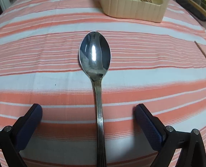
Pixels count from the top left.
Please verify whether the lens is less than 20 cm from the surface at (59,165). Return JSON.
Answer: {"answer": true}
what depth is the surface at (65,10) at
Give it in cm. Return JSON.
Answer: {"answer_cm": 20.8}
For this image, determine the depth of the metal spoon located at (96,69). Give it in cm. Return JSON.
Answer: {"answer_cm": 12.8}
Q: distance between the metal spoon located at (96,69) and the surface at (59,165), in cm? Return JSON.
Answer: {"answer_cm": 11.3}
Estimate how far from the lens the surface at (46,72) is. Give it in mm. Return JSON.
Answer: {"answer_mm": 126}
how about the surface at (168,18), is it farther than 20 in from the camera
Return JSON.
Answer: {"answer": false}
